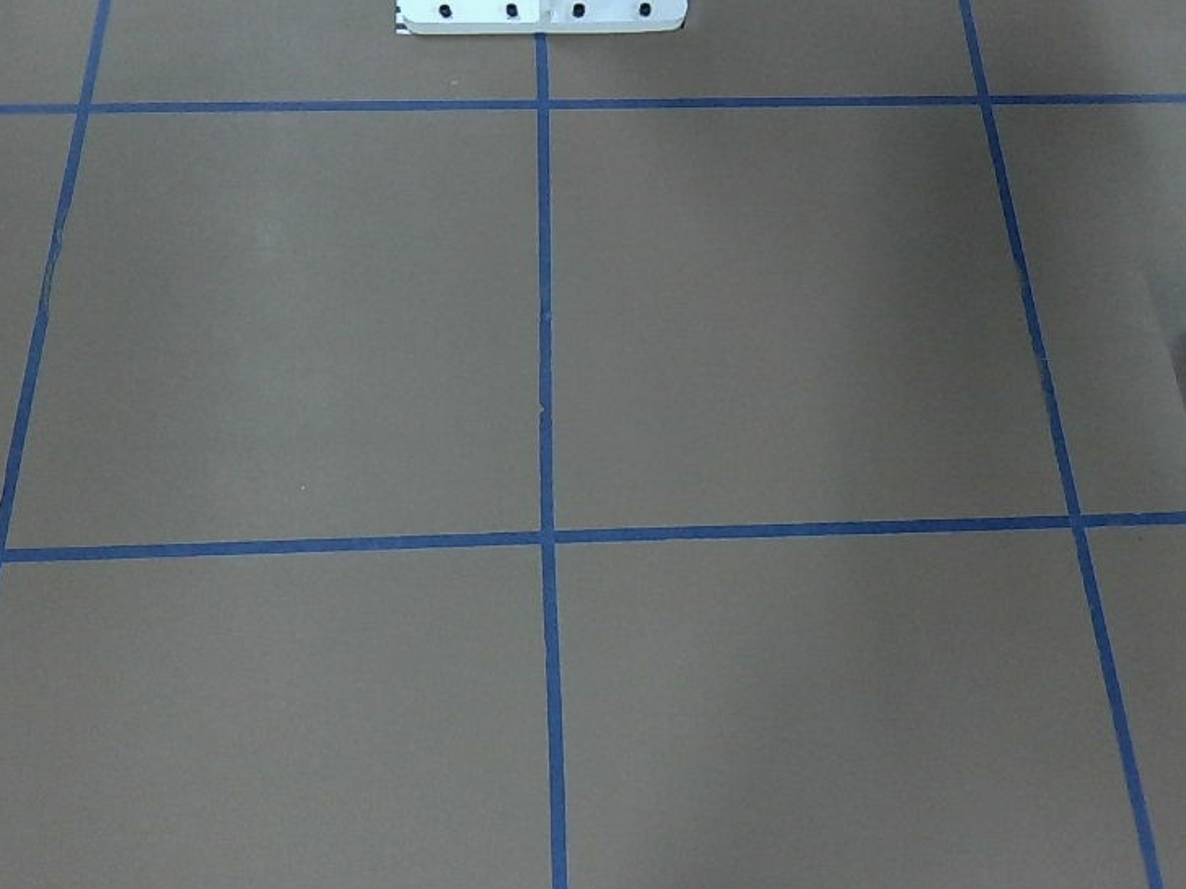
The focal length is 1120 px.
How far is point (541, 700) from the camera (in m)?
0.79
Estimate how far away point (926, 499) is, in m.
0.86
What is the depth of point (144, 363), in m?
0.87
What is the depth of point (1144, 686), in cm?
80.7
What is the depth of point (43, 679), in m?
0.78
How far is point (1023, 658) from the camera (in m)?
0.81
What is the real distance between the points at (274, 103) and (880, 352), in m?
0.56
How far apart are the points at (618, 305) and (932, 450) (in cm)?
27.5
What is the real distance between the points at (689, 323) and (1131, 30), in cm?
53.7
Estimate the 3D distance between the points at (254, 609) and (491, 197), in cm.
38.7
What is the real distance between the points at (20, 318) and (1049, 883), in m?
0.86
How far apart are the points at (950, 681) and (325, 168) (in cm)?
65.0
